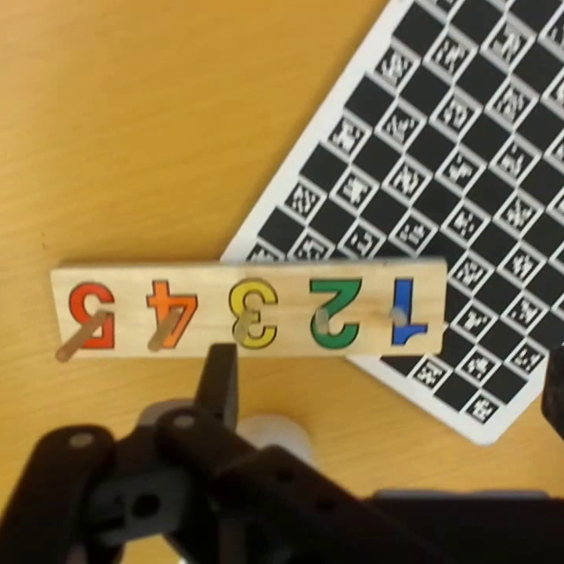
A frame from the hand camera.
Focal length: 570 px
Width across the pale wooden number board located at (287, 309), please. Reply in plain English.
I'd put it at 5.5 centimeters.
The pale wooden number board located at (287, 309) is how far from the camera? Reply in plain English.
Approximately 31.6 centimeters.
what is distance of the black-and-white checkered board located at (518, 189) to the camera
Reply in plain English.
About 30.6 centimeters from the camera.
